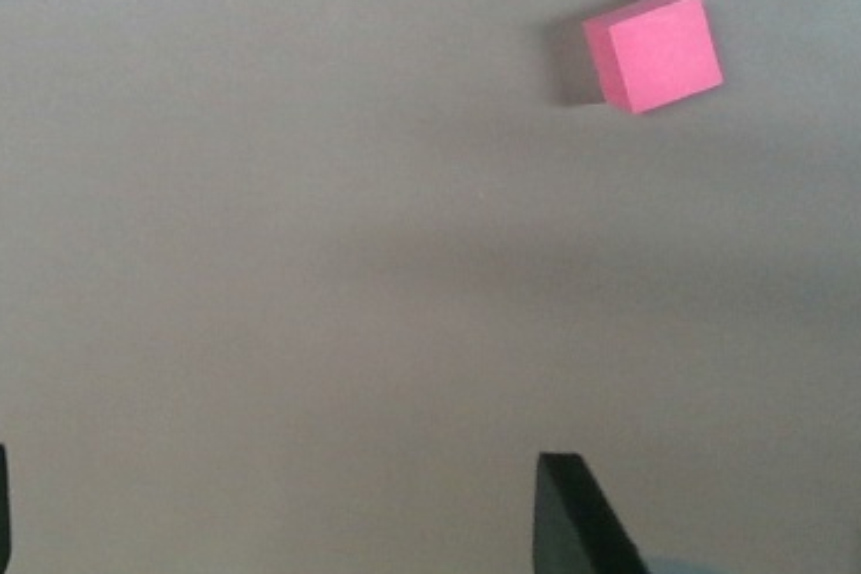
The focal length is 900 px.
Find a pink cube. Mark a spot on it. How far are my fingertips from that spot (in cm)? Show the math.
Where the fingertips would meet: pixel (272, 504), depth: about 16.4 cm
Pink cube: pixel (653, 52), depth: about 55.9 cm
Ahead = object depth - fingertip depth = 55.9 - 16.4 = 39.5 cm
Right of the fingertips: about 21.3 cm
Down from the fingertips: about -13.3 cm
Straight-line distance = sqrt(ahead^2 + right^2 + down^2) = sqrt(39.5^2 + 21.3^2 + (-13.3)^2) = 46.8 cm
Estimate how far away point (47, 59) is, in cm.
62.6
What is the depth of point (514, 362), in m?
0.664
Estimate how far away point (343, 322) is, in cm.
66.1
